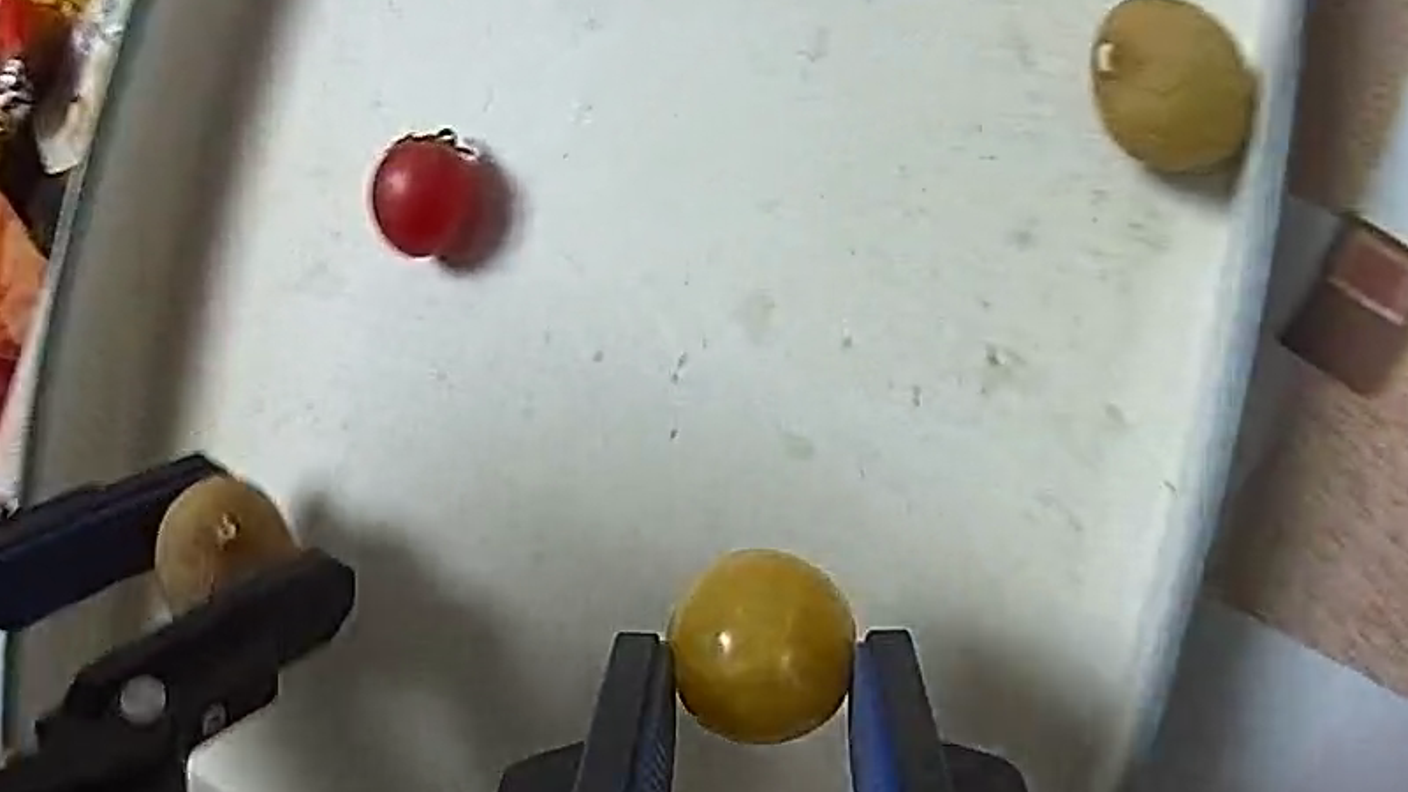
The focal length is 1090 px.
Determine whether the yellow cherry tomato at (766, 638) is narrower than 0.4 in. No.
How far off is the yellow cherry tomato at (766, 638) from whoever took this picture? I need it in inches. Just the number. 4.7
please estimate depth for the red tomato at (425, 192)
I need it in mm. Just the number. 179
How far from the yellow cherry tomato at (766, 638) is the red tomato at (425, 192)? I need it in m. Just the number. 0.104
